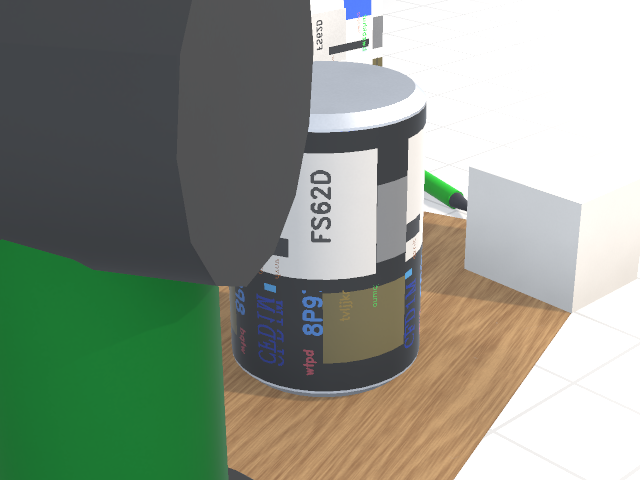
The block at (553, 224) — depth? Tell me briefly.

Maybe 0.477 meters.

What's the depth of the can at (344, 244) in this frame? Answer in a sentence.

That's 0.395 meters.

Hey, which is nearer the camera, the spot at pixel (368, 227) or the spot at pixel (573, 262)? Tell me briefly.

the spot at pixel (368, 227)

